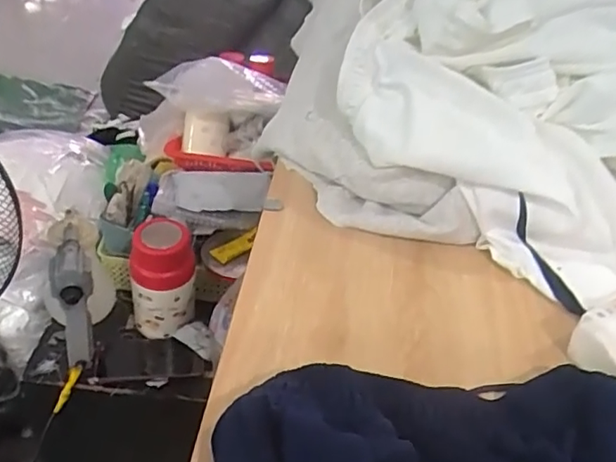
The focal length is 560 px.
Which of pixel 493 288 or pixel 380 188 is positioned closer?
pixel 493 288

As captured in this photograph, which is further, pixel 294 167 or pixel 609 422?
pixel 294 167

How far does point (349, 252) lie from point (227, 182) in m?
0.530

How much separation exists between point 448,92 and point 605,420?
0.342m

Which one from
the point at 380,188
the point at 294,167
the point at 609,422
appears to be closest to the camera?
the point at 609,422

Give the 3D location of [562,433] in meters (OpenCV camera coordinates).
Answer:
(0.183, 0.146, 0.413)

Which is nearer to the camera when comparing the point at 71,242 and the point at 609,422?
the point at 609,422

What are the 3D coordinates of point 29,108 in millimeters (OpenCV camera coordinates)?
(-1278, -561, 2529)

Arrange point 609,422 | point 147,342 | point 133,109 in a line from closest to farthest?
point 609,422 < point 147,342 < point 133,109

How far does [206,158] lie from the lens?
1121mm

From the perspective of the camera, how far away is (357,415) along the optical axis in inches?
14.98

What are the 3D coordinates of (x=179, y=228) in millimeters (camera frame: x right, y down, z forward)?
(-197, -3, 854)

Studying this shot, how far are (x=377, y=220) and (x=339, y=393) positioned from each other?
269mm

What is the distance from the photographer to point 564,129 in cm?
59.3

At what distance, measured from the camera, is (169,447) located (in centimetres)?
108.6

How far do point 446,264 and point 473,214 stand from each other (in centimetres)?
6.1

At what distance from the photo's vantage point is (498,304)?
21.98 inches

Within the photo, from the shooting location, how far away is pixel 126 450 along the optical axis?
3.560ft

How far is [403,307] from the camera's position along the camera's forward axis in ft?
1.733

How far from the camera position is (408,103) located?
60.5 cm

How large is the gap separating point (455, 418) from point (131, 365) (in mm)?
687

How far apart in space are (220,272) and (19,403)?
0.611m

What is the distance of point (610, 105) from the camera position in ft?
1.943
